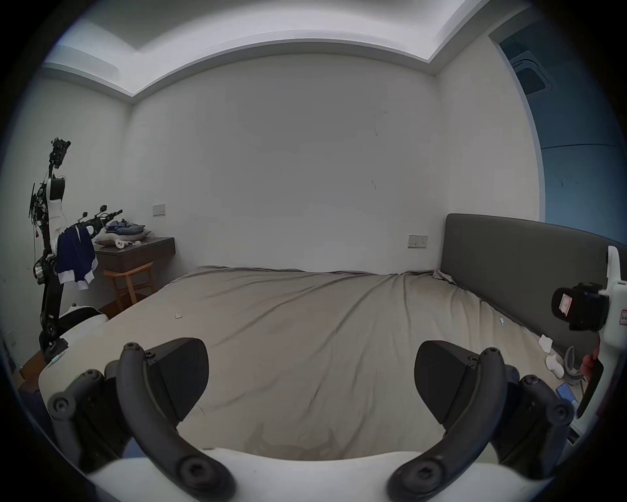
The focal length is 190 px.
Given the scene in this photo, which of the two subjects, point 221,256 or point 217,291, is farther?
point 221,256

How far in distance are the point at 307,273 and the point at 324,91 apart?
4.553 ft

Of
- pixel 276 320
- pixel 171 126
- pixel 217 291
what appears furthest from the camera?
pixel 171 126

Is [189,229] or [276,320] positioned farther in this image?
[189,229]

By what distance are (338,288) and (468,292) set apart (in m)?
0.87

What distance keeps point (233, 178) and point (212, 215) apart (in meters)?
0.33

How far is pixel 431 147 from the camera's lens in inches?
43.96

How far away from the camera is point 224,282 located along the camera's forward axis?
1048mm

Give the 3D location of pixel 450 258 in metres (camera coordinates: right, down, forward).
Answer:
(1.035, 0.049, 1.169)

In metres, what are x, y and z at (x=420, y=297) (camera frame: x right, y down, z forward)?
(0.591, 0.255, 0.901)

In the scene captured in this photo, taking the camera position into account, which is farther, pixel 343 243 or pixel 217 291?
pixel 343 243

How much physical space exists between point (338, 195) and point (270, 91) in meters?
0.99

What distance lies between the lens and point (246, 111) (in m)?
1.09

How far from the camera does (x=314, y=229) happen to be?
1.29 metres

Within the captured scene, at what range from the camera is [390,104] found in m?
1.05

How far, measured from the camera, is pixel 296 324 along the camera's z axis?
0.69m

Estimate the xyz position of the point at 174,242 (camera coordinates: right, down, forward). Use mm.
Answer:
(-1199, -76, 1303)

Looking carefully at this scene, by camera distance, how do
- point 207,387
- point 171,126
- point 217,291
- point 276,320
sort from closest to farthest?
point 207,387 → point 276,320 → point 217,291 → point 171,126

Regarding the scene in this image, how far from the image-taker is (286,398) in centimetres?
35.7

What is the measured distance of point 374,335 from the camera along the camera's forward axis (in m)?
0.62

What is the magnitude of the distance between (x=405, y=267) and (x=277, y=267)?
0.99 metres

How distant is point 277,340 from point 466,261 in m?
1.25

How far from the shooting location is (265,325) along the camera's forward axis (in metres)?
0.67
